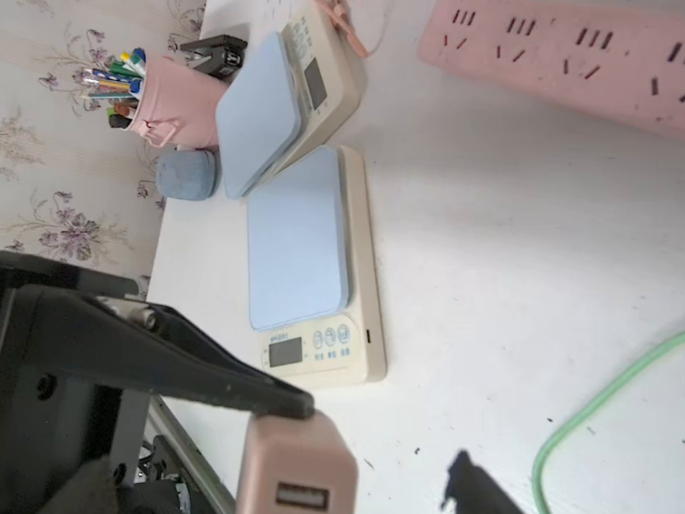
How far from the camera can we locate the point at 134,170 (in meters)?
0.73

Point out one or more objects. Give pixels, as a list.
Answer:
- green cable (538, 475)

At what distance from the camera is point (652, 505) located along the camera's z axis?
0.787 ft

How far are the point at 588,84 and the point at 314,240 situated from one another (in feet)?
0.66

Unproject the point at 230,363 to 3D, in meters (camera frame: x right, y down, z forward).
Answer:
(-0.035, 0.030, 0.148)

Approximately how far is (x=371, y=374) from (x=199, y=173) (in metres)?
0.34

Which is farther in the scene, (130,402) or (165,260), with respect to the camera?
(165,260)

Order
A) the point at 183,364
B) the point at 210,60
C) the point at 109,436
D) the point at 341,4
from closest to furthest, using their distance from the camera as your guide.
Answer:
the point at 183,364 → the point at 109,436 → the point at 341,4 → the point at 210,60

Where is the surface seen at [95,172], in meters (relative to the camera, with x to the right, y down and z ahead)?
(-0.382, -0.121, 0.691)

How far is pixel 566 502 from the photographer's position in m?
0.27

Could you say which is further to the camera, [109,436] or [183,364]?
[109,436]

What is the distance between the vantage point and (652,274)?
247 mm

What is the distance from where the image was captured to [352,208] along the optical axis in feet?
1.22

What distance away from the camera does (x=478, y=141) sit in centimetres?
32.1

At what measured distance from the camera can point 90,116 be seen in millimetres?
670

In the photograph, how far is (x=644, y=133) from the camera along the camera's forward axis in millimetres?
256

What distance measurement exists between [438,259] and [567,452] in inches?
4.74

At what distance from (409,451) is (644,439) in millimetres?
134
